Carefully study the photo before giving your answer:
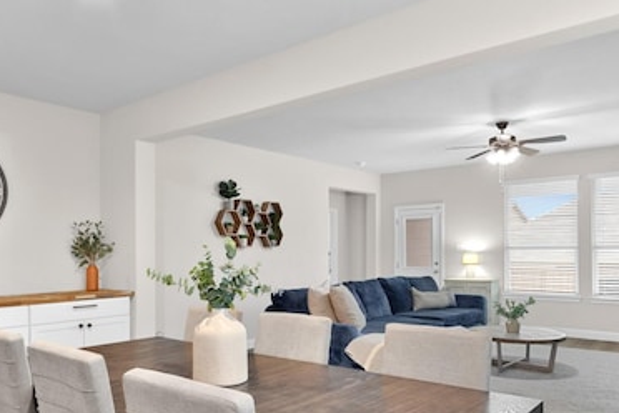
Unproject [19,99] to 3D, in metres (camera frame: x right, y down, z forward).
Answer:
(-2.39, -0.87, 4.29)

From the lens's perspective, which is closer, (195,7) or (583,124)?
(195,7)

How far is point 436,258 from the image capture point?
27.3ft

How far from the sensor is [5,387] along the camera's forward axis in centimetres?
189

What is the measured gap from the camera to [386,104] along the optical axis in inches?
189

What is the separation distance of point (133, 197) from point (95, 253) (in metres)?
0.63

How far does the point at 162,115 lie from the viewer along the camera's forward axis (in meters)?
4.30

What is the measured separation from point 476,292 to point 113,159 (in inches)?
202

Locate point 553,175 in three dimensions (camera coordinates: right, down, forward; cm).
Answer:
(328, -40, 732)

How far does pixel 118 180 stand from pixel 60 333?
1428 mm

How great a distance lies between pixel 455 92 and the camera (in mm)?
4443

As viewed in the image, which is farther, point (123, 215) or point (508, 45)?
point (123, 215)

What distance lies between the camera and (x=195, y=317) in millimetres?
2959

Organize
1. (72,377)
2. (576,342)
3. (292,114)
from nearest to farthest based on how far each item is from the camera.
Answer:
1. (72,377)
2. (292,114)
3. (576,342)

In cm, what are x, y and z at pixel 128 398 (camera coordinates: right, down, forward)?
(-47, 49, 130)

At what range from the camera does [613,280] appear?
688 cm

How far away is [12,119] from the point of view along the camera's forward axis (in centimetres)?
425

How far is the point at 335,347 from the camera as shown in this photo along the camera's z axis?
4.16 meters

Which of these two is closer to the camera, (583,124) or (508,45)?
(508,45)

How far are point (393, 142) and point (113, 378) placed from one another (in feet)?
16.1

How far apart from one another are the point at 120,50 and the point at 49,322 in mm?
2058

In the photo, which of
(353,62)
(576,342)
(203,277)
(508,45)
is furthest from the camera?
(576,342)

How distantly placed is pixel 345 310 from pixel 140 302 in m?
1.86
